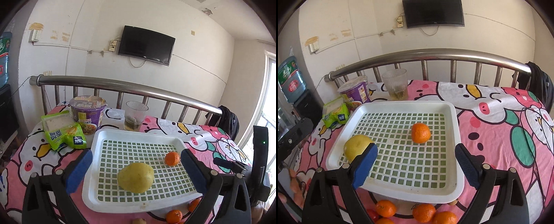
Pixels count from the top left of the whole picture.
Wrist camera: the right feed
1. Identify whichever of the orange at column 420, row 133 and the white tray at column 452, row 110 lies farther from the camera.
The white tray.
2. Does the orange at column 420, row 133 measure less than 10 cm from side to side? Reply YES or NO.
YES
